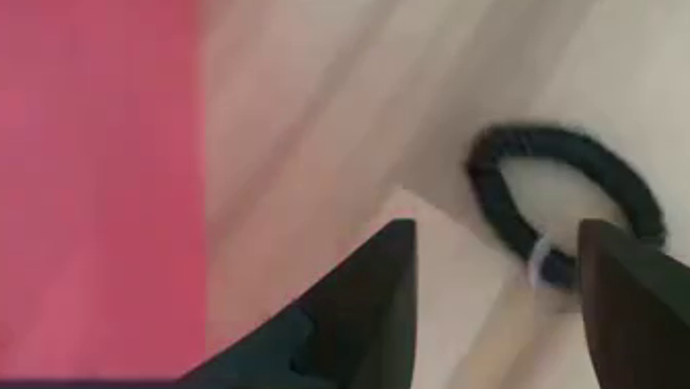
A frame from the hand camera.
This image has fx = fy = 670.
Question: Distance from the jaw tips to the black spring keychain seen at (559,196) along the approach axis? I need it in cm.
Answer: 8.1

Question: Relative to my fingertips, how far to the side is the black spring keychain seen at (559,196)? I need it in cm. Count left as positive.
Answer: -2.4

